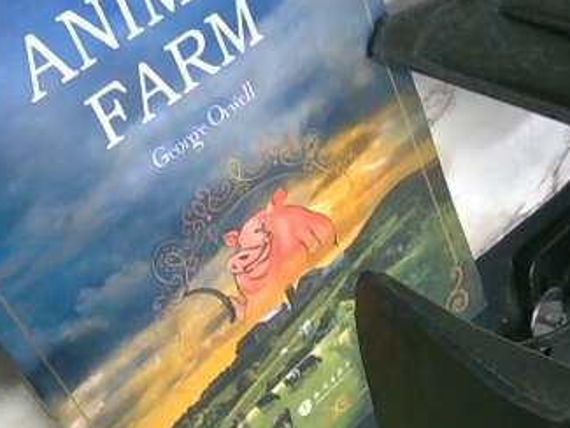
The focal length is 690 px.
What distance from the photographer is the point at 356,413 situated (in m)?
0.243

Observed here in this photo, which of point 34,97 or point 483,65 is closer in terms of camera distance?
point 34,97

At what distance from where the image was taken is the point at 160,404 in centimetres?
18.2

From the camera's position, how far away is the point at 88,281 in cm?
15.9

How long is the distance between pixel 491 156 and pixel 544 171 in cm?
4.4

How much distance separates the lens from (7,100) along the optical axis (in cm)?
13.6

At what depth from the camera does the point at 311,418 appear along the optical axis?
0.744ft

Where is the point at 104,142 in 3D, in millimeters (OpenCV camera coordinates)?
(-41, -16, 154)

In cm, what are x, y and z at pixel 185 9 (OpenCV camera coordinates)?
(-2.4, -4.9, 16.1)

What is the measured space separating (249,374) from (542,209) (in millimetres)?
181

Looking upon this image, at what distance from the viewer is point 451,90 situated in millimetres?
259

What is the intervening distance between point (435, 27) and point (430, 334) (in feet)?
0.401

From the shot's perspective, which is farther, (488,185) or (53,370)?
(488,185)

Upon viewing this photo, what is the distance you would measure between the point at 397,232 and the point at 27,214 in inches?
5.12

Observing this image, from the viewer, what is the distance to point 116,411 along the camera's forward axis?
0.568ft

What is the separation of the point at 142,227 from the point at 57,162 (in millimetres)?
29

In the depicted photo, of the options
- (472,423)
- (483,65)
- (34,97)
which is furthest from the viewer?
(483,65)

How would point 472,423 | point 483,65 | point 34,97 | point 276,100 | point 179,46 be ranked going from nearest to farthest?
point 472,423
point 34,97
point 179,46
point 276,100
point 483,65

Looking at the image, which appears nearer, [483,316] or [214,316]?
[214,316]

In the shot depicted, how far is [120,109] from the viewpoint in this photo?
0.155 meters

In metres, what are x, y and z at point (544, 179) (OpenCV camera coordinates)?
(0.113, -0.015, 0.321)

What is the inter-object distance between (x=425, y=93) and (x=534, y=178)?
91 mm

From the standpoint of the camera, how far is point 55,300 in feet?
0.504
